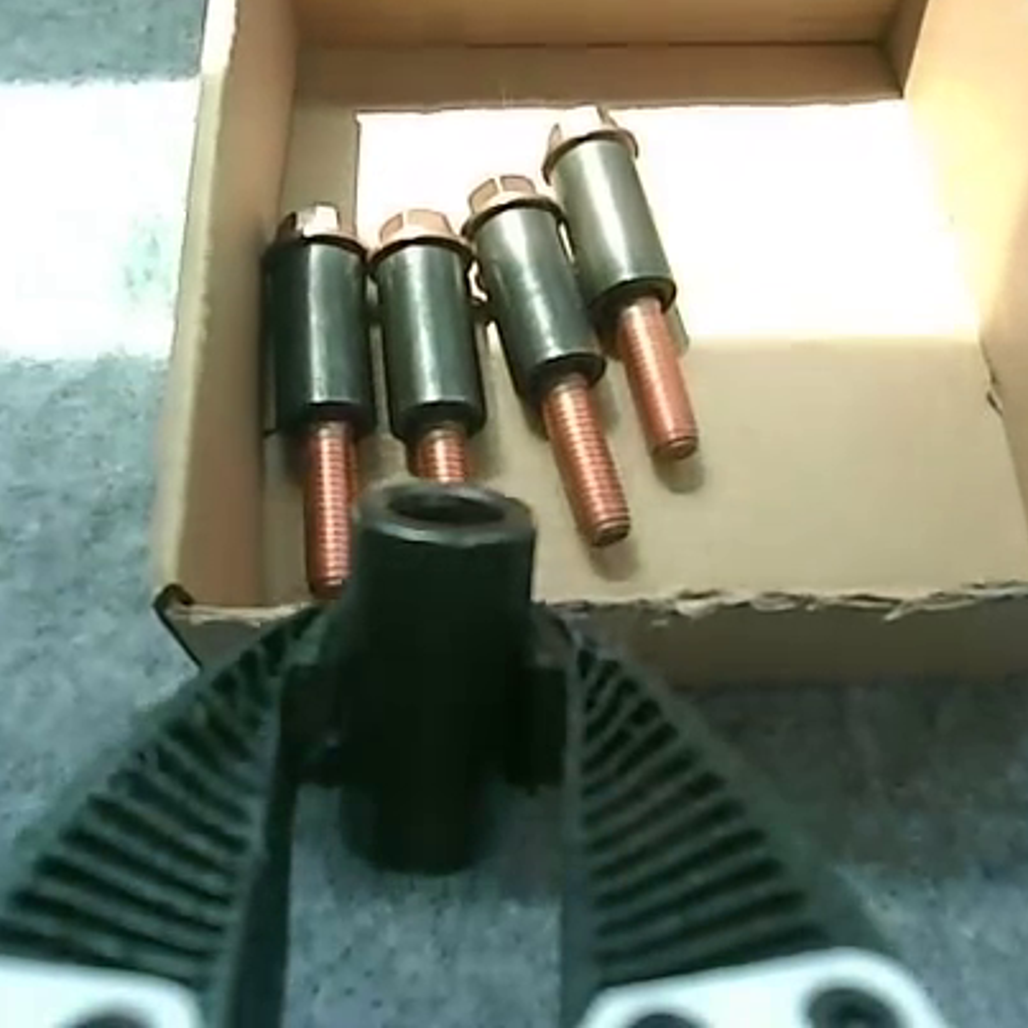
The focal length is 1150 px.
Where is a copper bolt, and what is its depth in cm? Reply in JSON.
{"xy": [580, 447], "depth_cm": 20.5}
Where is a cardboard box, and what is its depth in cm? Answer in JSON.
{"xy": [970, 468], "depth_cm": 21.6}
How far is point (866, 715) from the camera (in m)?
0.193
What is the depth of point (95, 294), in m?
0.230
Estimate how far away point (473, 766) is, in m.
0.123
